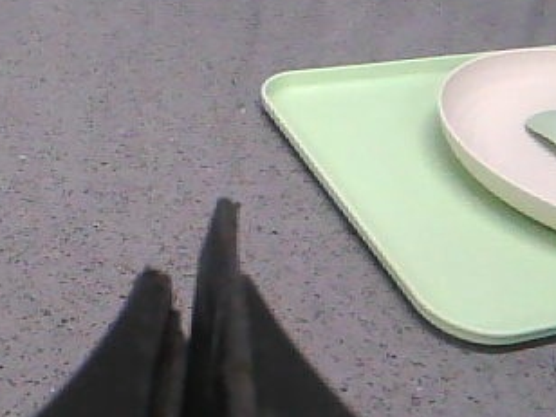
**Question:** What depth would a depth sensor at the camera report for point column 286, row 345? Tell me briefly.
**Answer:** About 4.0 in from the camera.

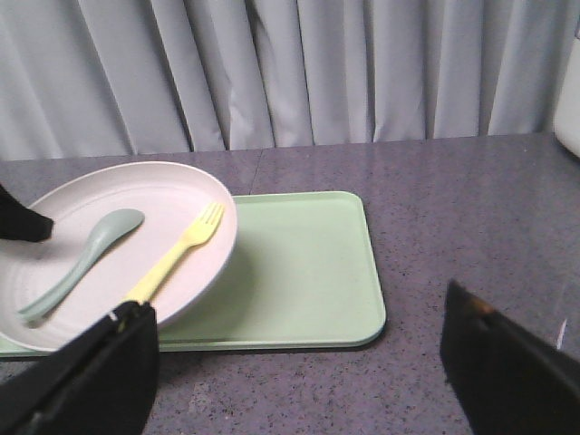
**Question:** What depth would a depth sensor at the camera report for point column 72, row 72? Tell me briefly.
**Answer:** About 29.4 in from the camera.

